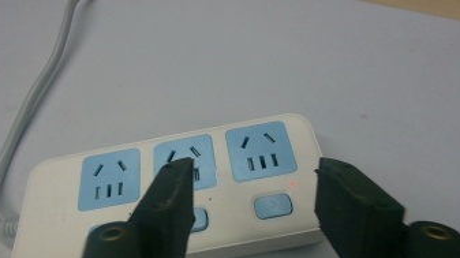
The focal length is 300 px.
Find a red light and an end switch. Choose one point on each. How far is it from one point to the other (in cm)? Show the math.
Red light: at (294, 184), depth ≈ 14.9 cm
End switch: at (270, 205), depth ≈ 14.5 cm
Difference in the image plane ≈ 1.6 cm
Depth difference = 14.9 - 14.5 = 0.4 cm
Straight-line distance = √(difference in the image plane² + depth difference²) = √(1.6² + 0.4²) = 1.6 cm
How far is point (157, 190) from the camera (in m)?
0.082
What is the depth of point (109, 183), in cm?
16.1
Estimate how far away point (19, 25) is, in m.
0.304
